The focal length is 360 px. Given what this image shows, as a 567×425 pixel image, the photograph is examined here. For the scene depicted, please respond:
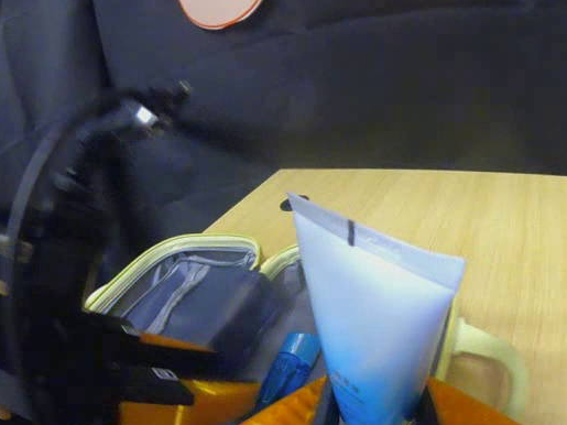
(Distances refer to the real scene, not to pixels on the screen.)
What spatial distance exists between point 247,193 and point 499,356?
0.701 m

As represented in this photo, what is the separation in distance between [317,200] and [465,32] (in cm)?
38.4

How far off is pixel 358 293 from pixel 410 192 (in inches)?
19.37

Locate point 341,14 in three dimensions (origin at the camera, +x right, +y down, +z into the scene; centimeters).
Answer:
(6.2, -31.9, 42.9)

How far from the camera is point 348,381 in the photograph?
100 mm

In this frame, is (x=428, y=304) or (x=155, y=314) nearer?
(x=428, y=304)

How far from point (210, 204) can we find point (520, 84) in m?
0.733

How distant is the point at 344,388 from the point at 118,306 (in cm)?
42.6

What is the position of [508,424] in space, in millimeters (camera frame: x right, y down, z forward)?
(66, 77, 76)

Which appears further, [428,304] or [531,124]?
[531,124]

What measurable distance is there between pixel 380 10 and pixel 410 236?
1.166 feet

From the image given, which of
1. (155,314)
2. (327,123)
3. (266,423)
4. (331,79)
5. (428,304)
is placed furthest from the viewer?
(327,123)

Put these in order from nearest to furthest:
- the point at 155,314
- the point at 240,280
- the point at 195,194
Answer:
the point at 240,280
the point at 155,314
the point at 195,194

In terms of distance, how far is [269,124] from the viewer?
664 millimetres

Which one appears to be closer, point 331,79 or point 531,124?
point 531,124

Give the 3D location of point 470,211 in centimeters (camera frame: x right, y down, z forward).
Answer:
(25.9, -0.3, 44.6)

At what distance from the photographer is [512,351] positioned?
0.723 ft

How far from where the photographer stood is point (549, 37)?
0.291 m

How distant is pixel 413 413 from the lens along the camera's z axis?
10.9cm

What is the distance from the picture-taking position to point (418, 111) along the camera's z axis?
48.4cm

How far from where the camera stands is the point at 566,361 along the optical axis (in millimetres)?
213

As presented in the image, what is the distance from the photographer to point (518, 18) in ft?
0.983

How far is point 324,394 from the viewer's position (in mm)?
121
